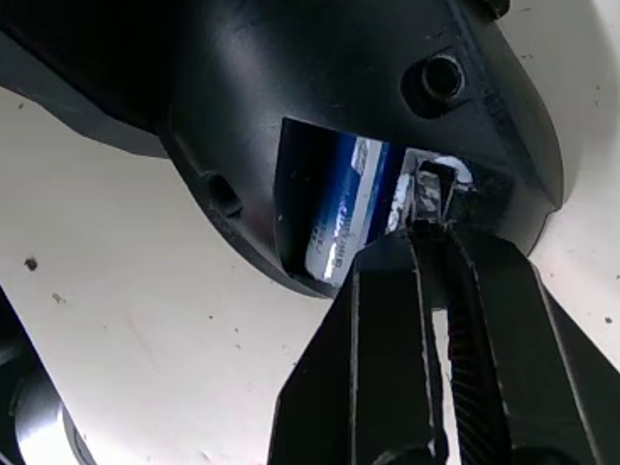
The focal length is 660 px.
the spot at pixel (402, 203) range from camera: 10.8 cm
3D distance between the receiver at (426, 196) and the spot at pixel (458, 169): 0.7 cm
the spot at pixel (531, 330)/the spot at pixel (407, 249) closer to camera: The spot at pixel (531, 330)
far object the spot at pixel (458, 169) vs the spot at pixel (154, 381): The spot at pixel (154, 381)
